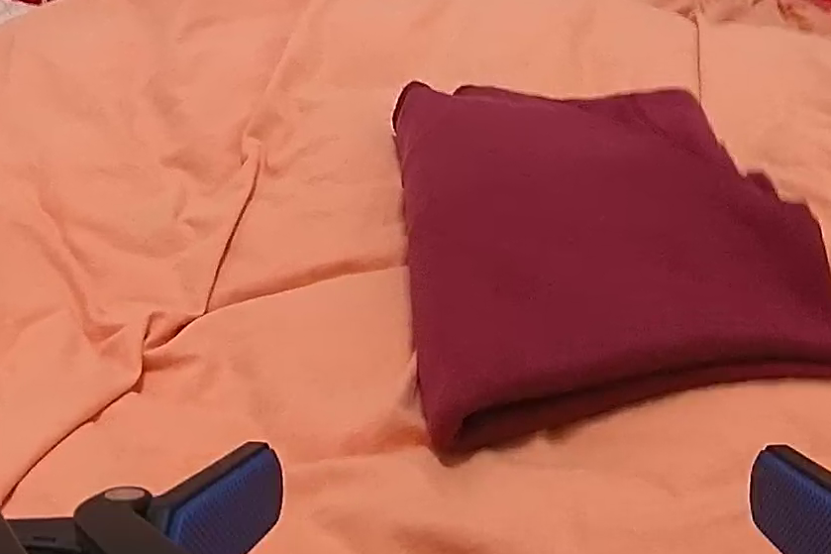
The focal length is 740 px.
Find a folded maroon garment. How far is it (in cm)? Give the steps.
Position in the image: (608, 250)
Endpoints: (407, 277), (780, 197)
Size in pixels = sqrt((780 - 407)^2 + (277 - 197)^2) = 381 px
Actual size ≈ 19.2 cm
Distance from the camera = focal length * actual size / size in pixels = 740 * 19.2 / 381 = 37.3 cm
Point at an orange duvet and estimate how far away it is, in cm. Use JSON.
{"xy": [63, 231], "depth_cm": 39.2}
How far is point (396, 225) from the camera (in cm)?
41.8
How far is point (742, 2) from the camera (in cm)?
123.7
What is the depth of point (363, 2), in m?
0.644
